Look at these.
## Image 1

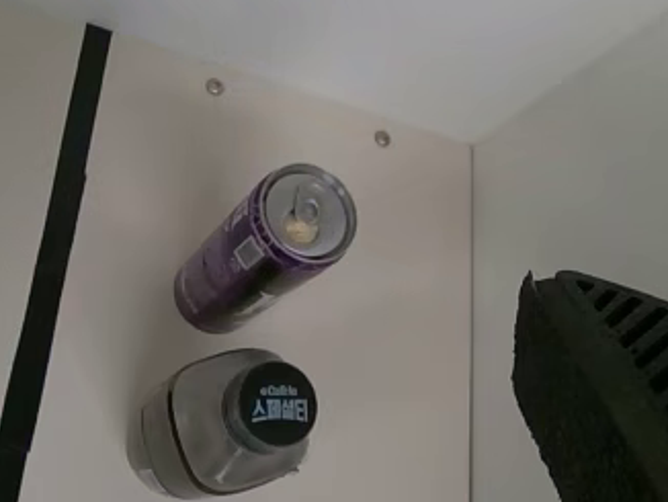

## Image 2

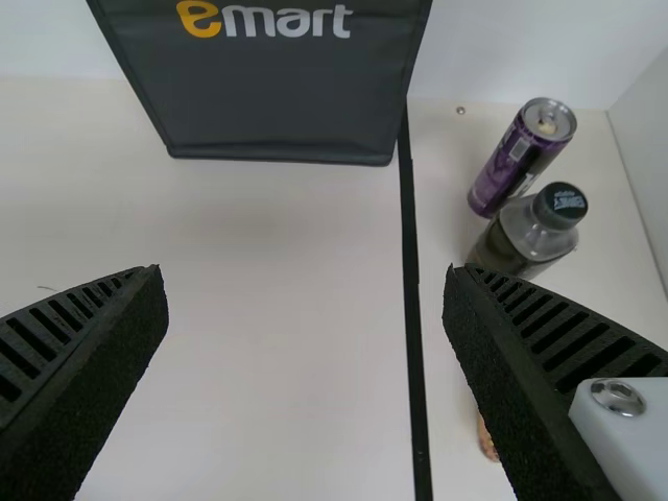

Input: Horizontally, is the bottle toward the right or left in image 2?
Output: right
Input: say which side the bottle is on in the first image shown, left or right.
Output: left
